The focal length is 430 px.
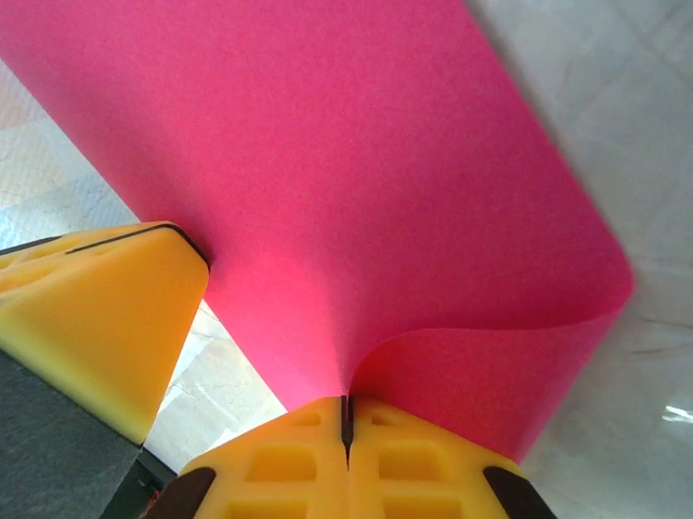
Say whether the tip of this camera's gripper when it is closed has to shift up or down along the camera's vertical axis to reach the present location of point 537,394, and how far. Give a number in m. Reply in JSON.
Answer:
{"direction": "up", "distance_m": 0.016}

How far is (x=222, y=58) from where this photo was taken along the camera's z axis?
0.06 metres

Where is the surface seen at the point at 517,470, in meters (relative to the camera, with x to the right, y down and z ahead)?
(0.025, 0.030, 0.061)

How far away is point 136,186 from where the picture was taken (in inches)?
4.10

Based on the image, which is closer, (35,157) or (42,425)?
(42,425)

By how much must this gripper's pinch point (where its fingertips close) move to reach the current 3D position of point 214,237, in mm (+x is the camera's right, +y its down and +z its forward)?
(-29, -40, 0)

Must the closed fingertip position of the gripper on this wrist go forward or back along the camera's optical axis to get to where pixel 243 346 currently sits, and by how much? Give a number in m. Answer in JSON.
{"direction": "forward", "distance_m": 0.024}

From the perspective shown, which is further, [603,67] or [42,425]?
[42,425]

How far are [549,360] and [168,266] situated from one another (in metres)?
0.07

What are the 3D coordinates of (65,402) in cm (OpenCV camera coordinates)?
(-4.7, 2.4, 7.2)

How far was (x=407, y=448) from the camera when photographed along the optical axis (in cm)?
7.0

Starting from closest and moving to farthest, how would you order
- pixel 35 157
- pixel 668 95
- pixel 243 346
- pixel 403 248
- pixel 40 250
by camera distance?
pixel 668 95 → pixel 403 248 → pixel 40 250 → pixel 243 346 → pixel 35 157

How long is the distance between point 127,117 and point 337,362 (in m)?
0.07

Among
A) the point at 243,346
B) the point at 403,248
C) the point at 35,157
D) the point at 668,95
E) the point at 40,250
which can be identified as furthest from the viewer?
the point at 35,157

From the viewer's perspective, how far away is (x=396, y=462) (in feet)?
0.23

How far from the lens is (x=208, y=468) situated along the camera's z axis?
0.206 feet

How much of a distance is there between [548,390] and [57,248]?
10.1 centimetres

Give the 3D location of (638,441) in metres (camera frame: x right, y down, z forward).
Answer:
(0.039, 0.024, 0.056)

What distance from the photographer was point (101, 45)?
80 millimetres

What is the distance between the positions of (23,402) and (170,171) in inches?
1.95

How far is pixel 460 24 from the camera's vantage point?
41 millimetres

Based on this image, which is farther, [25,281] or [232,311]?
[232,311]

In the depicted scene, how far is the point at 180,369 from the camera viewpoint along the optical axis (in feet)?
0.56

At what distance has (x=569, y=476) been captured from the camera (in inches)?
2.65

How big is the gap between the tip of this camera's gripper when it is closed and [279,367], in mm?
25

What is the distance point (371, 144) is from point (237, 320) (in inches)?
2.76

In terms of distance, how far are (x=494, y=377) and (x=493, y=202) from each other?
0.03 metres
